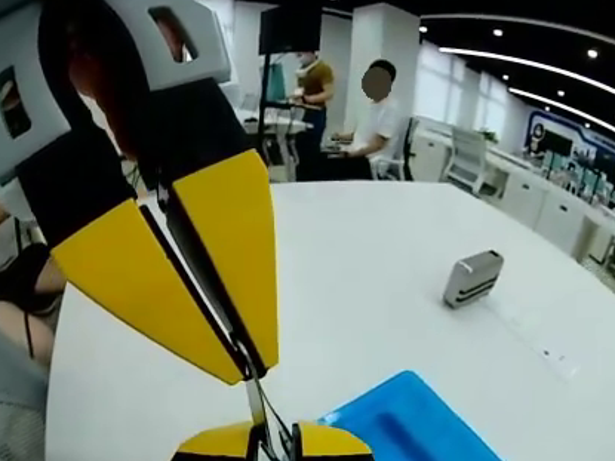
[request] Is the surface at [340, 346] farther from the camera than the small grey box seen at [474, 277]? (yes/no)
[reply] No.
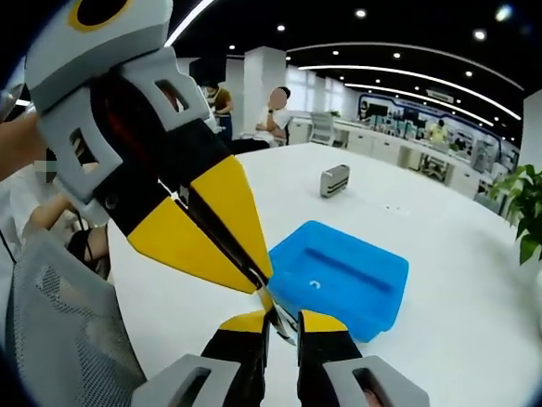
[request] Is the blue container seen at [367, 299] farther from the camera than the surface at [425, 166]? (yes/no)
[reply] No.
